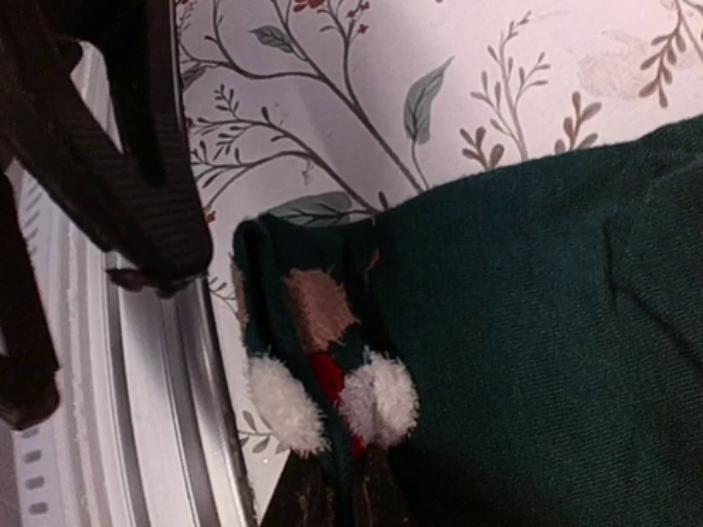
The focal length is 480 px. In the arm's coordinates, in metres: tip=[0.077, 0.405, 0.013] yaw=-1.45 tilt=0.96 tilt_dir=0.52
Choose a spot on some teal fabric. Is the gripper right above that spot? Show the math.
Teal fabric: pixel (577, 305)
Where the gripper would land: (361, 458)
Gap right in the picture: about 0.052 m
Gap up in the picture: about 0.028 m
Picture right, in the arm's axes = (cos(yaw), sin(yaw)) = (cos(-1.45), sin(-1.45)) = (0.121, -0.993)
Picture up, in the arm's axes = (-sin(yaw), cos(yaw)) = (0.993, 0.121)
Move = gap right * picture right + gap up * picture up = 0.052 * (0.121, -0.993) + 0.028 * (0.993, 0.121) = (0.034, -0.048) m
New position = tip + move = (0.077, 0.405) + (0.034, -0.048) = (0.111, 0.357) m
Distance to move = sqrt(0.034^2 + (-0.048)^2) = 0.059 m
Lined up (within 0.02 m)? 0.059 >= 0.02, so no
